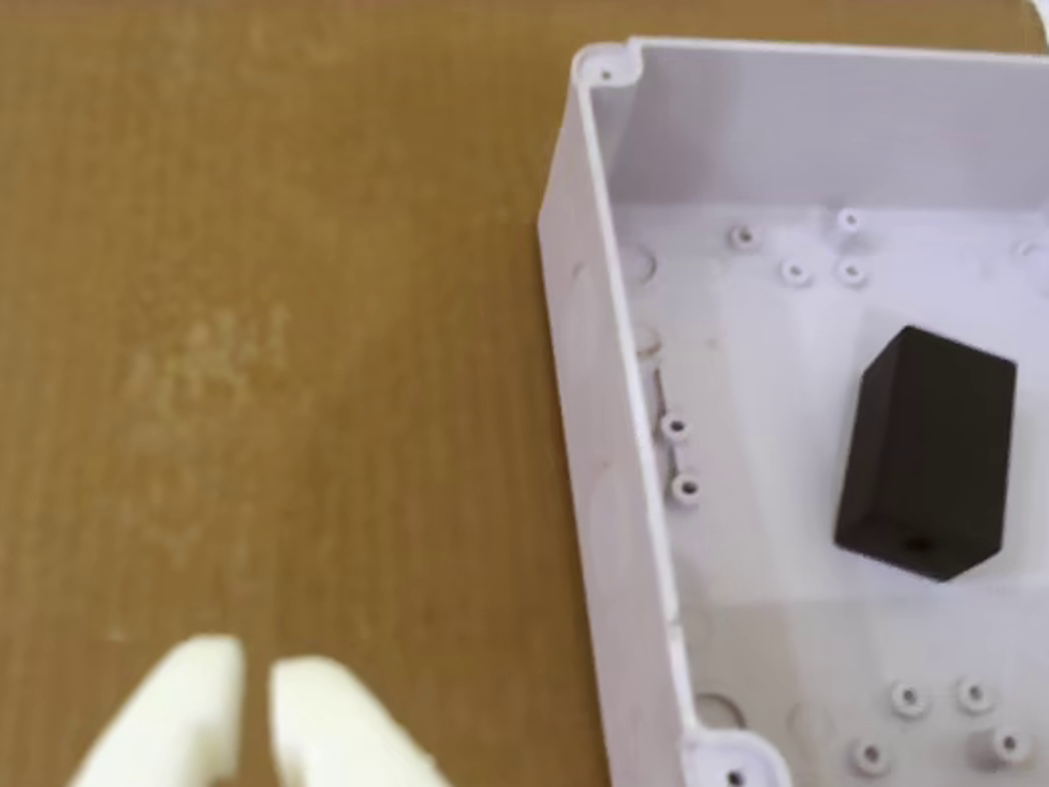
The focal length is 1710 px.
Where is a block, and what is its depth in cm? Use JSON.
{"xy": [928, 454], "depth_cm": 25.2}
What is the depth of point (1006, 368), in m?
0.263
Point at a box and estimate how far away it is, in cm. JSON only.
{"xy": [618, 480], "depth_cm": 23.6}
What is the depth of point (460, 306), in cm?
27.8
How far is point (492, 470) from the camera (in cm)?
26.4
